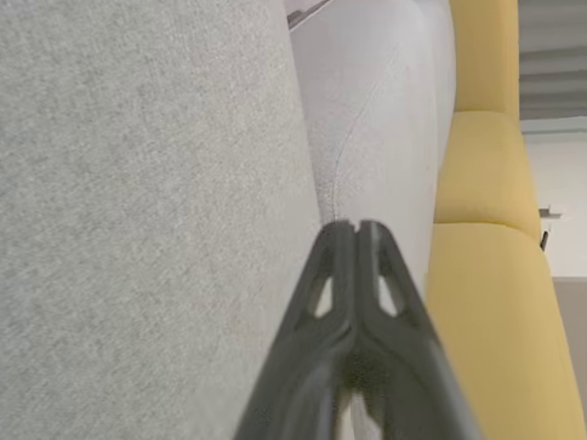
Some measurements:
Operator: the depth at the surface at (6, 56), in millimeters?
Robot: 143 mm
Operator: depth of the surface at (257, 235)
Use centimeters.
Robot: 28.0 cm
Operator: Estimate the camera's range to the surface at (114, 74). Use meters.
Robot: 0.180 m
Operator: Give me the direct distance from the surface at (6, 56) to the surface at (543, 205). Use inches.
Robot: 100.3 in
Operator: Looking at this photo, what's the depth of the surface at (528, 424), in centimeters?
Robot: 99.4 cm
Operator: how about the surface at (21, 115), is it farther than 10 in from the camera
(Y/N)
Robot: N
